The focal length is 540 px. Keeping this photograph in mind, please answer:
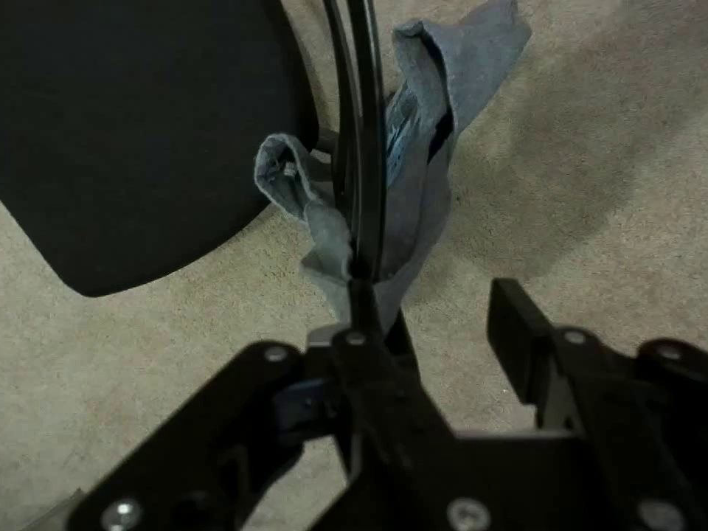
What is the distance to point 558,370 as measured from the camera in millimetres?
116

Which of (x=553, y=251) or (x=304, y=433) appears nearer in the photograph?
(x=304, y=433)

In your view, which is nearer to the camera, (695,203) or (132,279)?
(132,279)

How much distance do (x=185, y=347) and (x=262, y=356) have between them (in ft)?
4.36

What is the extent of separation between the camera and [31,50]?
58.7 cm

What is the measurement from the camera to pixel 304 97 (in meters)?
0.62

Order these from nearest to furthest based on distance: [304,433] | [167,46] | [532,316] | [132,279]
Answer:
[304,433] → [532,316] → [167,46] → [132,279]

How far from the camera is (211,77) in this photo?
58.8cm

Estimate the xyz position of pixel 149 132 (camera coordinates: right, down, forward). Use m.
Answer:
(-0.237, -0.154, 0.620)

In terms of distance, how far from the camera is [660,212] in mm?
1078

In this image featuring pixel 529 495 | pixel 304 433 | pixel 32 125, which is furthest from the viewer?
pixel 32 125

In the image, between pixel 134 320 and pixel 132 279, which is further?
pixel 134 320

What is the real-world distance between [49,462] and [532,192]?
1548 mm

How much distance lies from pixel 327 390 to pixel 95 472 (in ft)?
5.77

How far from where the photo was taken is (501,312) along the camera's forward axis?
0.16m

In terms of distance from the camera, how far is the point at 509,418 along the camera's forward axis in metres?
1.33

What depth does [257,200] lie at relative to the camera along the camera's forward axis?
0.67m

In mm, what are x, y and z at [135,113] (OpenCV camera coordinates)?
(-250, -173, 611)

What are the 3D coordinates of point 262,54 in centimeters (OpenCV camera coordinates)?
(-9.8, -22.6, 57.7)

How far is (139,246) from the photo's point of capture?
697mm

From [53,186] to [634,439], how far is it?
71.6 cm

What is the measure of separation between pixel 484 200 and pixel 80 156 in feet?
2.51

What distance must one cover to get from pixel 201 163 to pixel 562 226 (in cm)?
77.6
